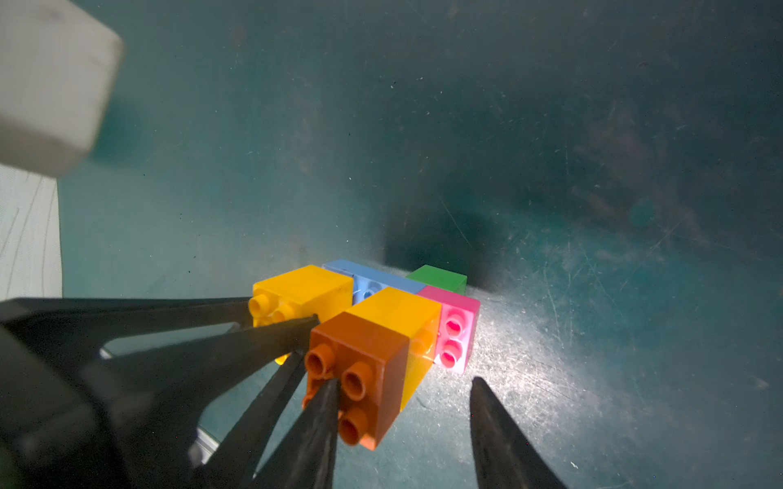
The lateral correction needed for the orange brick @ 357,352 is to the left.
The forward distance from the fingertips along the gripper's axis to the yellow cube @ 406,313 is 2.6 cm.
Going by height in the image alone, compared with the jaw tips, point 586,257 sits higher.
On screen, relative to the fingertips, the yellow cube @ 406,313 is higher.
